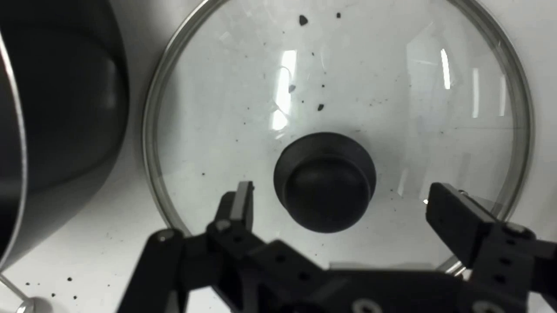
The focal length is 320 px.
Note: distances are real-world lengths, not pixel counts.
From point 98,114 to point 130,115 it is 71 millimeters.
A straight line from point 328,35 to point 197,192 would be 145 millimeters long.
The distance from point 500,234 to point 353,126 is 116 millimeters.
